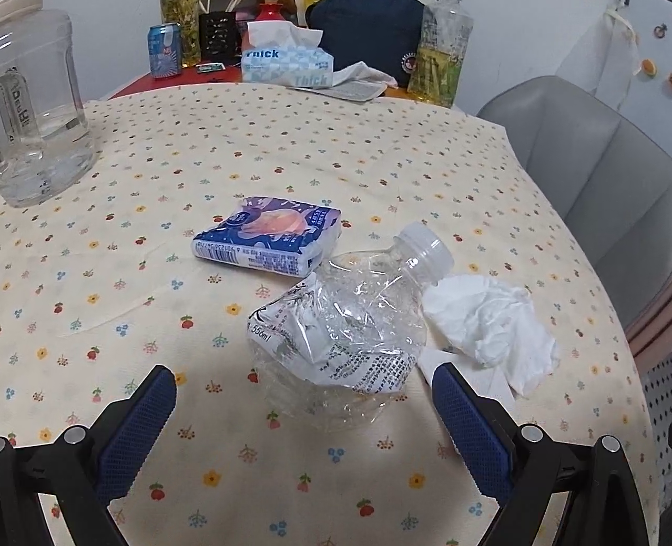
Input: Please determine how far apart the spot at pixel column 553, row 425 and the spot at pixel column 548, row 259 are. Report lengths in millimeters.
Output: 156
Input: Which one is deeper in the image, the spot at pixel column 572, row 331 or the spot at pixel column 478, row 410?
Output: spot at pixel column 572, row 331
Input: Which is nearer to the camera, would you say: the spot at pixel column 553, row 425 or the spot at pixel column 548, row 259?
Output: spot at pixel column 553, row 425
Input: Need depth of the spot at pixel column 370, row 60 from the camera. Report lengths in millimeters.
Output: 503
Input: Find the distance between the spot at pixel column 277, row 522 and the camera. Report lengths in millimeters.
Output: 101
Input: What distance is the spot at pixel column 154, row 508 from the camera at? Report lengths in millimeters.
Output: 91
